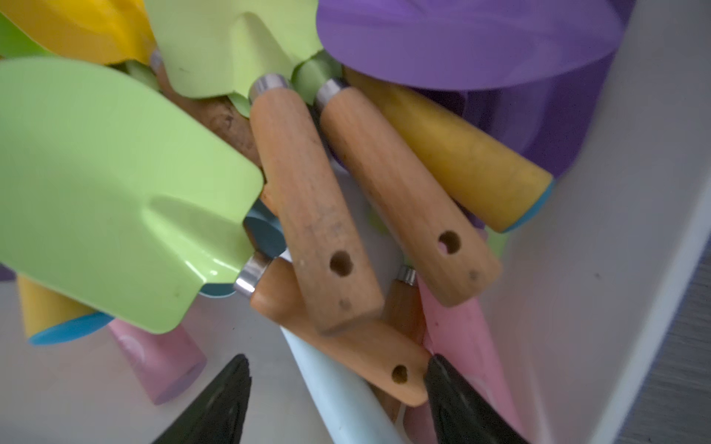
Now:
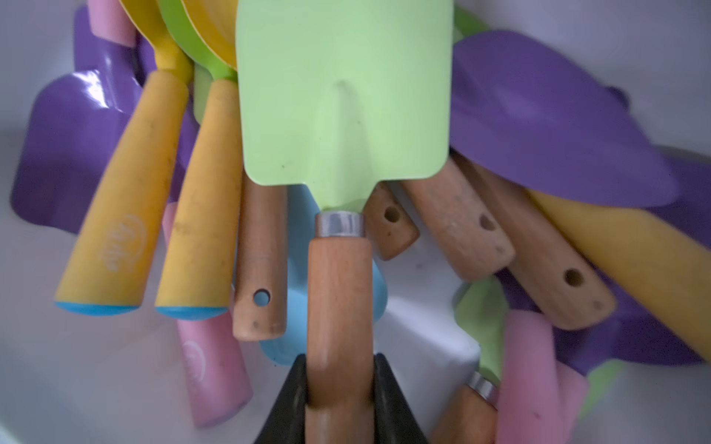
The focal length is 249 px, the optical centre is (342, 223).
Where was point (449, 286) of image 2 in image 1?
hidden
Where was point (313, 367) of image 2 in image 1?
moved
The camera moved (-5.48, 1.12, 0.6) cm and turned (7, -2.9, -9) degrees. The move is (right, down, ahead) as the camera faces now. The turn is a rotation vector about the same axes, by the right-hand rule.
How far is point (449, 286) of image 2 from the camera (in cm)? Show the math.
In image 1: hidden, so can't triangulate
Estimated depth ≈ 13.5 cm
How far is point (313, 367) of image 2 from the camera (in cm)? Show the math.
In image 1: it moved, so can't triangulate
Estimated depth ≈ 7.5 cm
